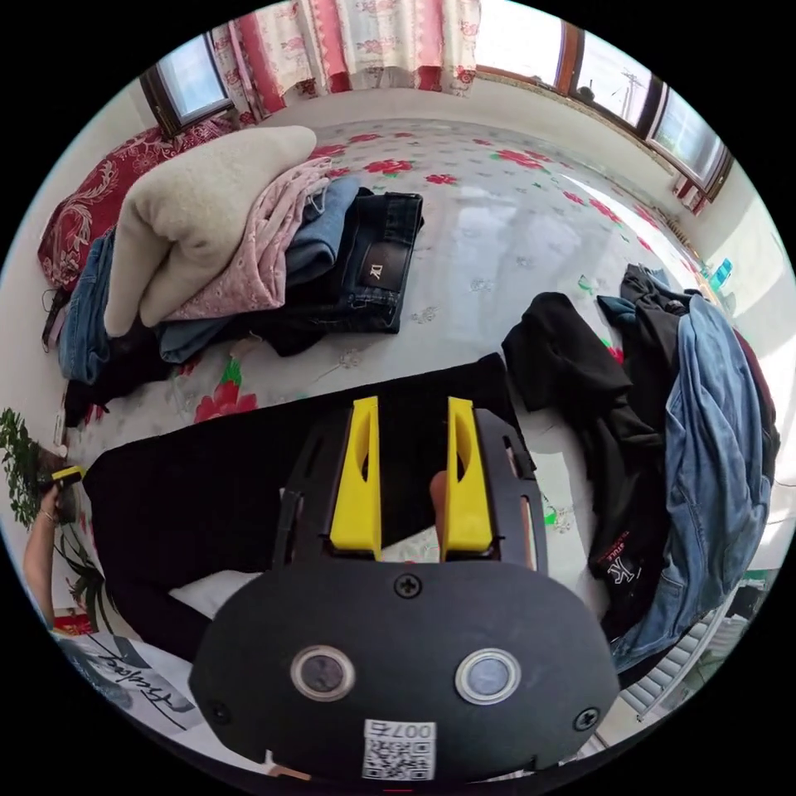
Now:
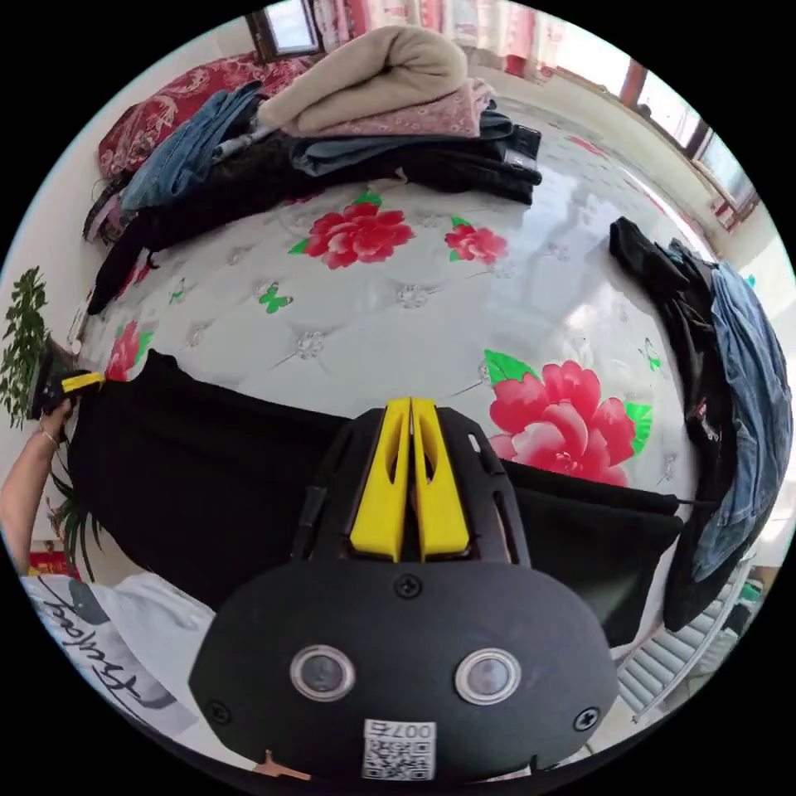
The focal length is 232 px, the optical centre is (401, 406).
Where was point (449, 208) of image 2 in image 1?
[296, 381]
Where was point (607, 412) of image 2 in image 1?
hidden
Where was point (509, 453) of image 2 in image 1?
hidden
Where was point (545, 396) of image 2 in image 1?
hidden
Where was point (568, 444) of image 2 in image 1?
hidden
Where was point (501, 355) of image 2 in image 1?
hidden
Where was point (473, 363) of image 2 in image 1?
hidden
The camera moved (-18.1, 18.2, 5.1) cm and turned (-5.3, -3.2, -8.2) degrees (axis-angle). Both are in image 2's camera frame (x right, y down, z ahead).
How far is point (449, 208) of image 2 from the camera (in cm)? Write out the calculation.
Same point in image 1: (296, 381)
Lens distortion: too large to triangulate
Depth ≈ 24.1 cm
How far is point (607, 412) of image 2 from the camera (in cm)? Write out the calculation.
Same point in image 1: hidden, so can't triangulate
Depth ≈ 18.3 cm
